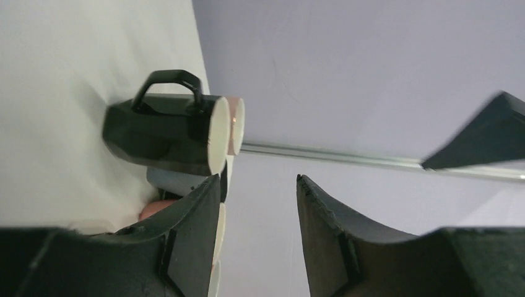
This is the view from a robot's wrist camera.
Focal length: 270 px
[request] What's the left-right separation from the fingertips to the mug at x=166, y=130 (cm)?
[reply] 8.4 to the left
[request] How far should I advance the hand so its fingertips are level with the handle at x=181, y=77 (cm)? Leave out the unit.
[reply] 9.9
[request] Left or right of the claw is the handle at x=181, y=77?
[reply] left
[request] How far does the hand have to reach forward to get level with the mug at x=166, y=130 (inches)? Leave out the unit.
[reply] 3.3
